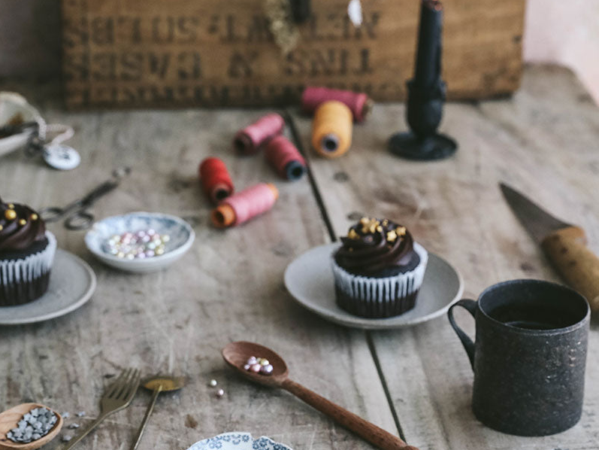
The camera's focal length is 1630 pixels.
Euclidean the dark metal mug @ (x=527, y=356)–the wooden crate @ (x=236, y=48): 0.63 m.
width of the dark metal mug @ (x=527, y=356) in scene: 0.08 m.
